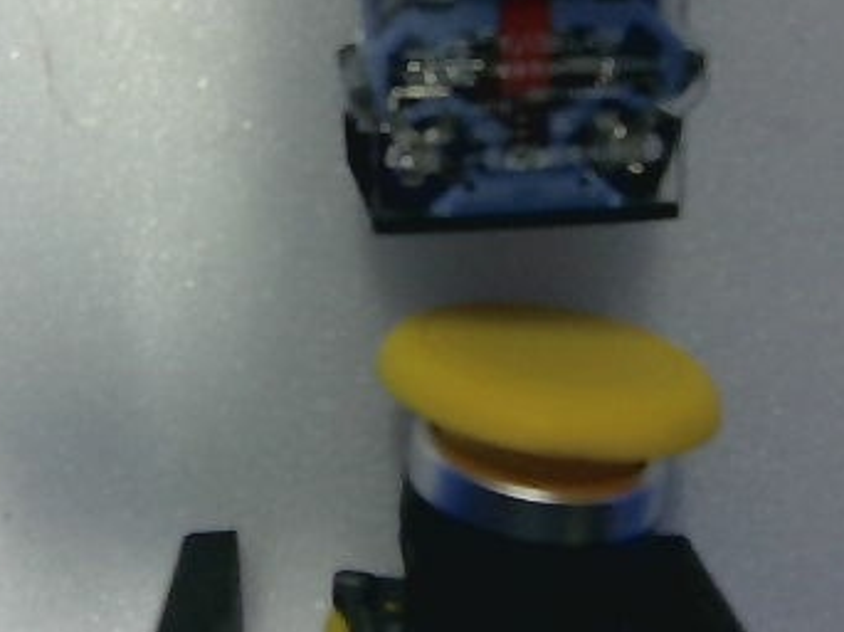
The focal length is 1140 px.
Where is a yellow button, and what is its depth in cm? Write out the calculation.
Position in the image: (507, 376)
Edges: (380, 357), (719, 409)
Size in pixels = sqrt((719 - 380)^2 + (409 - 357)^2) = 343 px
Actual size: about 4.0 cm
Depth = focal length * actual size / size in pixels = 1140 * 4.0 / 343 = 13.3 cm
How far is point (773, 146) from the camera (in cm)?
15.2
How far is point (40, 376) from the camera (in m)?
0.157
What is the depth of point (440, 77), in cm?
12.0
